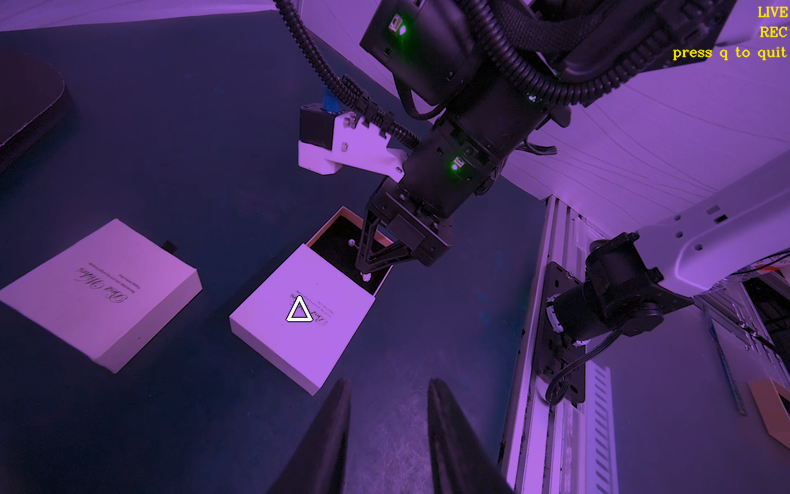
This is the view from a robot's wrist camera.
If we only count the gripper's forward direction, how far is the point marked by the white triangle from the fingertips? about 5.0 inches
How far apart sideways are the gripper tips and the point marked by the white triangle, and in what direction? left by 3.1 inches
